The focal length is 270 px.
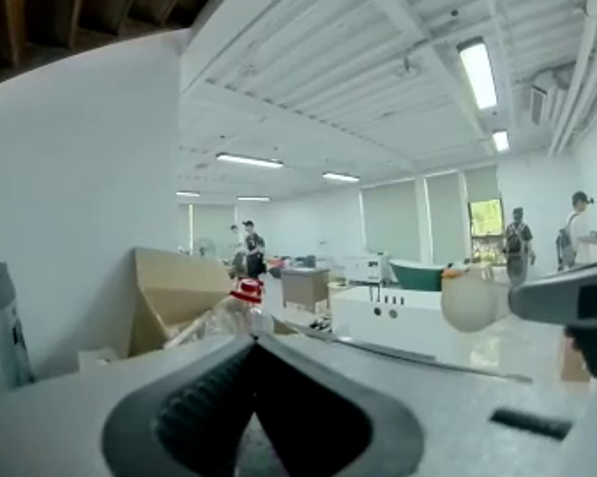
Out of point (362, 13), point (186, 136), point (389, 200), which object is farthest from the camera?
point (389, 200)

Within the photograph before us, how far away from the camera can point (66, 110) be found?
0.850m

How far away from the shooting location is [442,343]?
105.60 inches

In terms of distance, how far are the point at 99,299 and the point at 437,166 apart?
17.107 feet

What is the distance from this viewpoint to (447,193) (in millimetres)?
4659

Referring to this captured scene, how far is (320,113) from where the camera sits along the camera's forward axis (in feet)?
9.851

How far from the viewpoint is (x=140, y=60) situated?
3.646 ft

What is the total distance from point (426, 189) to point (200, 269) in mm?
4658

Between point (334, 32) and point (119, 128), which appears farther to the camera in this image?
point (334, 32)

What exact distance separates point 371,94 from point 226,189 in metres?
3.050

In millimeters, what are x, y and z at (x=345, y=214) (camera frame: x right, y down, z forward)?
(961, -477, 5451)

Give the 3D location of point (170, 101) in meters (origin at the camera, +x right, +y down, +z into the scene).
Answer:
(-0.737, -0.798, 1.307)

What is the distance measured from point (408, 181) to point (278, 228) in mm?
2765

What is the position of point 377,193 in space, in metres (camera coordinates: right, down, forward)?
(1.640, -0.907, 5.445)

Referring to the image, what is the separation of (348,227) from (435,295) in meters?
2.566

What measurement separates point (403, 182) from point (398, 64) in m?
3.566

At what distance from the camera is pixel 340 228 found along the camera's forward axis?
5.518 metres

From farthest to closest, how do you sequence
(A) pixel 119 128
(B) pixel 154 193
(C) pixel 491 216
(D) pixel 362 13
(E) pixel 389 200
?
(E) pixel 389 200 > (C) pixel 491 216 > (D) pixel 362 13 > (B) pixel 154 193 > (A) pixel 119 128

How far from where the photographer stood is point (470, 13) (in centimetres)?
135.1

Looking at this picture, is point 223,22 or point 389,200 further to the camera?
point 389,200

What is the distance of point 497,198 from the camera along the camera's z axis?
13.716 ft

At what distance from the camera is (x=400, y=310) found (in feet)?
9.699

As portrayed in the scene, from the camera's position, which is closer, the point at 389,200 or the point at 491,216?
the point at 491,216
